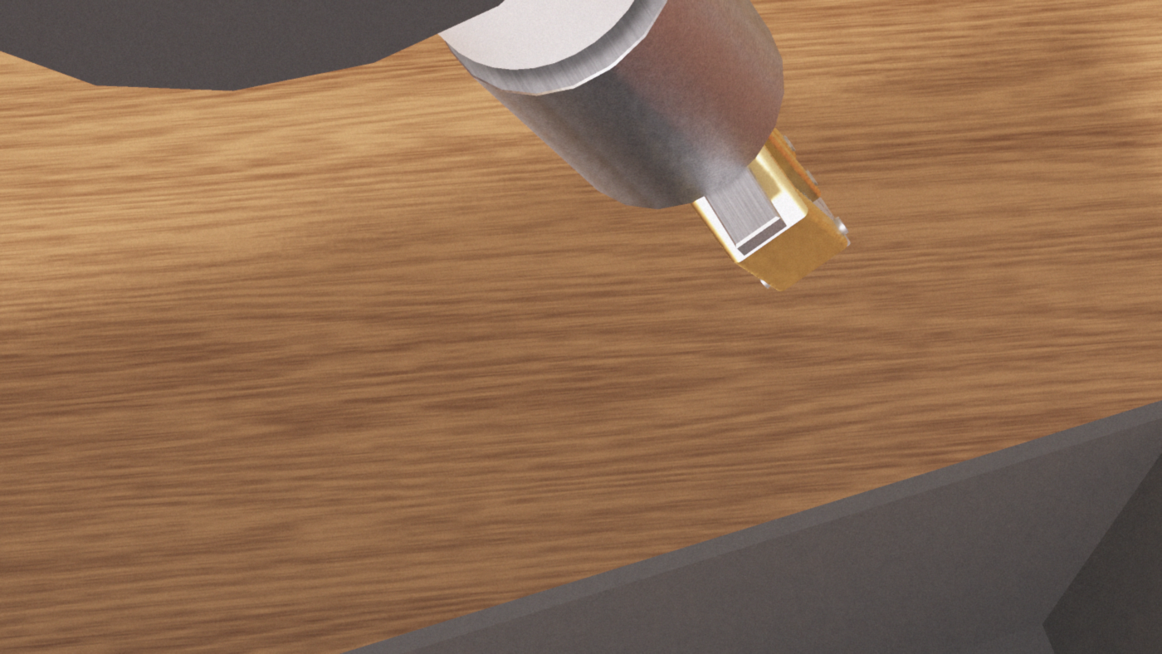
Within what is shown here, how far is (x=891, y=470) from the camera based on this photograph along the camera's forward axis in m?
0.76

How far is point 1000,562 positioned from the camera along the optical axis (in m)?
0.65

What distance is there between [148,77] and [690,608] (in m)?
0.25

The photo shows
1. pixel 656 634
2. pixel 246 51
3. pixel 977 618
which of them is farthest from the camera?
pixel 977 618

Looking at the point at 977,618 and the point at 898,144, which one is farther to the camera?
the point at 898,144

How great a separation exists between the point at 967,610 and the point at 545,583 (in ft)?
0.41

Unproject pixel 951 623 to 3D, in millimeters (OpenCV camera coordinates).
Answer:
(103, 83, 697)

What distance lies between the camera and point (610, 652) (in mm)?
607

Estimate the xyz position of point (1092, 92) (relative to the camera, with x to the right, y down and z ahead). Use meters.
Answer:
(0.166, -0.076, 0.814)

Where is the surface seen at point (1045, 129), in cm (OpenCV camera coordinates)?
(15.0, -6.4, 80.7)

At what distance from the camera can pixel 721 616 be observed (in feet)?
2.00

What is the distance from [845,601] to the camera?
63.7cm

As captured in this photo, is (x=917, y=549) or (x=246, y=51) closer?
(x=246, y=51)

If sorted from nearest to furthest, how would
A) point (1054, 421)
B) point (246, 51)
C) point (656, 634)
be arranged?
point (246, 51)
point (656, 634)
point (1054, 421)

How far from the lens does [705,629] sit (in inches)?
24.30

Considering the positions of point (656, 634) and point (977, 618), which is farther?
point (977, 618)

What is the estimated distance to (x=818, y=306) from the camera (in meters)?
0.78

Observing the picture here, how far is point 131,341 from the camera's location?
0.76 meters

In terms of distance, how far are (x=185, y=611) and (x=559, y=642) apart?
0.597 ft

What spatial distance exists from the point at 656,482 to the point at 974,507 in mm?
170

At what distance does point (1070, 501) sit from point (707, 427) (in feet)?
0.53

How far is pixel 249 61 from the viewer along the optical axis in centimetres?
39.7

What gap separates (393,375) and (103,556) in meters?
0.10
